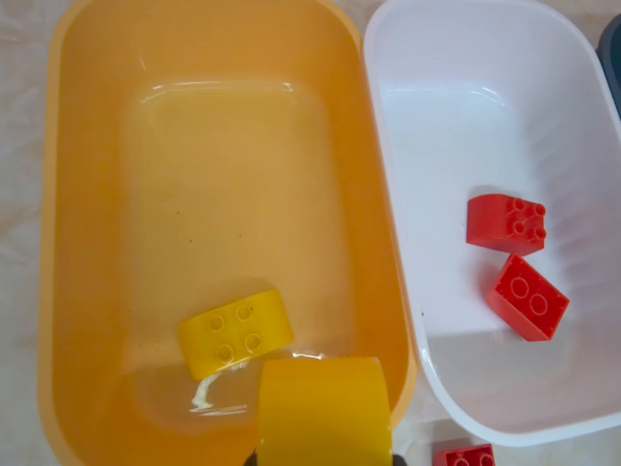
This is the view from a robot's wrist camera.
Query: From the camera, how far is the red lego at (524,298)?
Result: Its depth is about 0.230 m.
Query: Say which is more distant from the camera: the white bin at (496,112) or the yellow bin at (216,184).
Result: The white bin lies farther out.
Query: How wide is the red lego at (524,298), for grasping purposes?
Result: Maybe 0.048 m.
